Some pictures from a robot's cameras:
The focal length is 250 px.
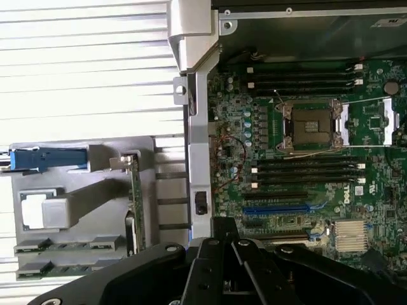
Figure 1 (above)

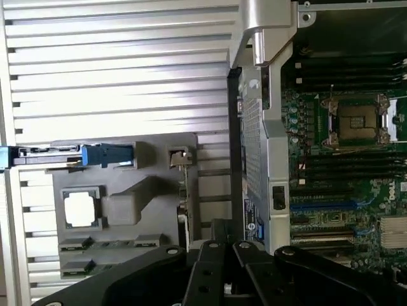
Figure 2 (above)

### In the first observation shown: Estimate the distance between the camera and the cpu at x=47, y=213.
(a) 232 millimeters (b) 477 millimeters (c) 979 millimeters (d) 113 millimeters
(a) 232 millimeters

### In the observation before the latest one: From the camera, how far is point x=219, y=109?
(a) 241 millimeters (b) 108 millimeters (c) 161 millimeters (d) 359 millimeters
(d) 359 millimeters

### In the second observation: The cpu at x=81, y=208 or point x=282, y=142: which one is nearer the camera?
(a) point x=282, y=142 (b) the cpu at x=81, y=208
(a) point x=282, y=142

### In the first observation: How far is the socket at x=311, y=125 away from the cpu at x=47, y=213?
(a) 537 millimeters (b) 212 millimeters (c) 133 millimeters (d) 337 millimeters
(d) 337 millimeters

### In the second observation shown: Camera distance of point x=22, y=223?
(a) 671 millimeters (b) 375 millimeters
(b) 375 millimeters

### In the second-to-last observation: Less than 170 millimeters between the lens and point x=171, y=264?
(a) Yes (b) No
(a) Yes

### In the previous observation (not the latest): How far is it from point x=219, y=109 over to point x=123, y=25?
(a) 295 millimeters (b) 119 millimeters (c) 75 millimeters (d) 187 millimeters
(d) 187 millimeters

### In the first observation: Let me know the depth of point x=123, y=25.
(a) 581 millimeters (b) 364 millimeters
(b) 364 millimeters

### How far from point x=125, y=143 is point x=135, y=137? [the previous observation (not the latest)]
17 millimeters

